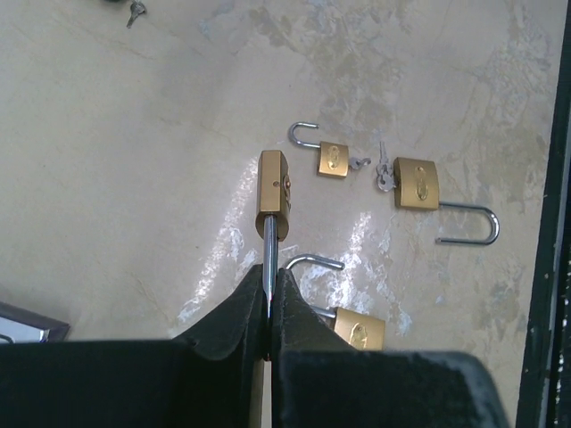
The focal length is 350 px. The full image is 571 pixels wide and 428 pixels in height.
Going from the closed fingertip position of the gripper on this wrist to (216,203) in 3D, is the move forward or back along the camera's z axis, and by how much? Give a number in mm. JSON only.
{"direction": "forward", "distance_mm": 196}

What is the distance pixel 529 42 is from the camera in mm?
486

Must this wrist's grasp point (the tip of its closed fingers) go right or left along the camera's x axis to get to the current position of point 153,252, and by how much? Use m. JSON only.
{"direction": "left", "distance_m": 0.119}

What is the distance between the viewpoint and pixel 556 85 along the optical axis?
476mm

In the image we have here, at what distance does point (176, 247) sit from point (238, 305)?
24.8 centimetres

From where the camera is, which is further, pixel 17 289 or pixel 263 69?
pixel 263 69

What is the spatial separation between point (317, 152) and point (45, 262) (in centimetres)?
27.9

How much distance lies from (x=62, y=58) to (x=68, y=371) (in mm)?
421

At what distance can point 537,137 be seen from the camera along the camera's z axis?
0.446m

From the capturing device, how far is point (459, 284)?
0.373 m

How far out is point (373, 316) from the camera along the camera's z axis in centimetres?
34.6

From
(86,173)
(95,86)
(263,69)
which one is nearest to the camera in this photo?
(86,173)

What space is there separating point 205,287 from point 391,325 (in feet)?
0.613

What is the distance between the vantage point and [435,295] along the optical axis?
0.365 meters

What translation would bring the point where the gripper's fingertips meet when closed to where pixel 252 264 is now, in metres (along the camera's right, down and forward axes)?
(-0.030, 0.022, 0.188)

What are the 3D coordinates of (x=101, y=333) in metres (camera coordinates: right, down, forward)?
(-0.164, 0.101, 0.298)

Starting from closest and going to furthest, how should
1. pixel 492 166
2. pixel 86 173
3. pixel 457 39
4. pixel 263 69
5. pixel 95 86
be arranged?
pixel 86 173, pixel 95 86, pixel 263 69, pixel 492 166, pixel 457 39

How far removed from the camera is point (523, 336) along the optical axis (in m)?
0.373

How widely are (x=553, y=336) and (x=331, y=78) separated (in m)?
0.383

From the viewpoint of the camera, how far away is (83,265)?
12.13 inches

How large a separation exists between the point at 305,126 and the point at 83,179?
22.9 cm

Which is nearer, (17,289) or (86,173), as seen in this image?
(17,289)

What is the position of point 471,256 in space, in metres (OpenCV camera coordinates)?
(0.201, 0.044, 0.385)

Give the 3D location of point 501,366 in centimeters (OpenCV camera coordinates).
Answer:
(22.1, 15.6, 36.0)

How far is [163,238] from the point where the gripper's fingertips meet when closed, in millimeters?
211

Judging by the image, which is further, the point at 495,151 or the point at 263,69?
the point at 495,151

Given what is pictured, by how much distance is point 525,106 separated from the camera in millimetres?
455
